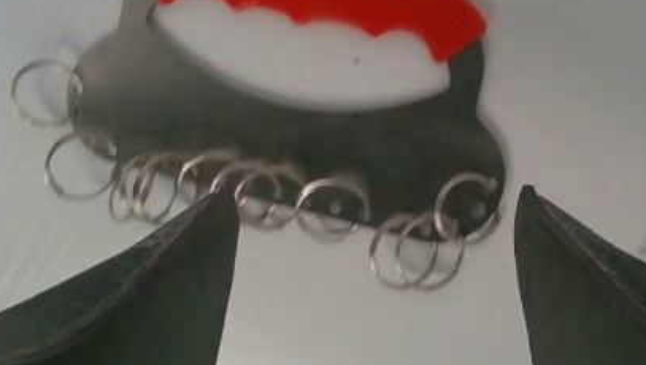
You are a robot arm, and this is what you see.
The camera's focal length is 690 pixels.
farther from lens, point (32, 361) or point (246, 69)	point (246, 69)
depth of point (537, 103)	21.2 centimetres
camera-to-point (45, 265) distance	25.7 centimetres
point (337, 169) vs point (586, 270) depth delta	13.0 centimetres
